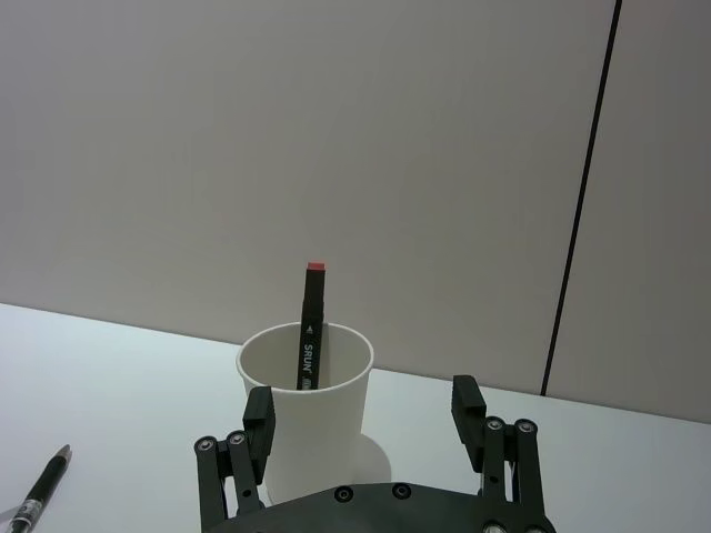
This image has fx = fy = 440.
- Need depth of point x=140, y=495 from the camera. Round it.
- About 31 cm
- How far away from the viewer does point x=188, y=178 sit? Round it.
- About 45 cm
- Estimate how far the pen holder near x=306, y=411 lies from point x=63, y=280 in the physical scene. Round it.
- About 44 cm
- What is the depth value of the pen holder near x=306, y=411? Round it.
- About 26 cm
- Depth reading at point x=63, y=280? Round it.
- About 54 cm
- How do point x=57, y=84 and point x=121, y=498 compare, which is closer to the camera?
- Point x=121, y=498
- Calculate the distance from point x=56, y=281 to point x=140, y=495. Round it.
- About 35 cm
